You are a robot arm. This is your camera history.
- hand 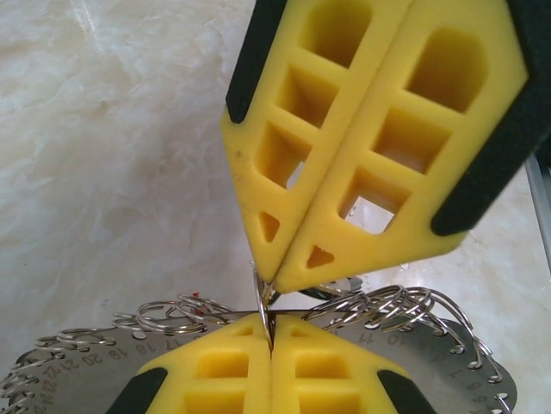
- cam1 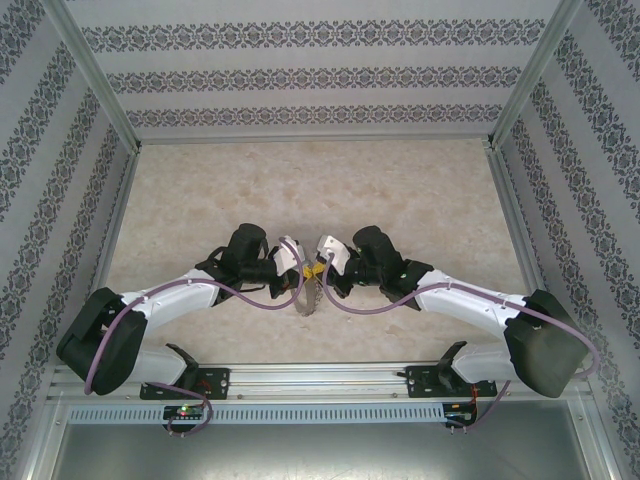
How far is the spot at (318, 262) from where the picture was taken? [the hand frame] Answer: 69 mm
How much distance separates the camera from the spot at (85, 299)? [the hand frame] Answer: 200 mm
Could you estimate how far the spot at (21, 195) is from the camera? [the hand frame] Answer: 236 mm
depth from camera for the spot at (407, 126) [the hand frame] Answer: 57 mm
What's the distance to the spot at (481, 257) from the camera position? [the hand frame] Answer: 231 mm
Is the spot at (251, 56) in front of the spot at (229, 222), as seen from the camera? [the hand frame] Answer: Yes
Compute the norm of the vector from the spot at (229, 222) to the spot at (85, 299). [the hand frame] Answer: 99 mm
